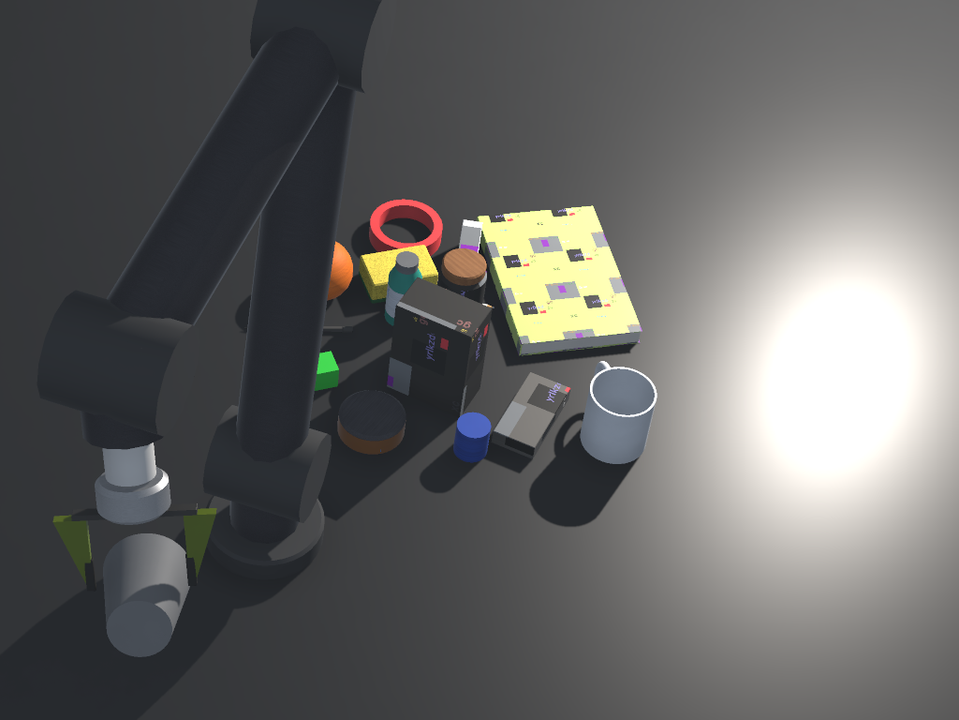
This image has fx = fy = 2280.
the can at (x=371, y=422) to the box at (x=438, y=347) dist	13 centimetres
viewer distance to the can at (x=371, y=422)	285 centimetres
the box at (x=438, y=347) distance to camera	284 centimetres
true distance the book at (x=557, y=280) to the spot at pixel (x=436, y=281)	16 centimetres
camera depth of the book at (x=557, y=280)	307 centimetres
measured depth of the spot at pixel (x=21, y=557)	269 centimetres
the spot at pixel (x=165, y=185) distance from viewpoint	316 centimetres
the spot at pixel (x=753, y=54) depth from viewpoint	349 centimetres
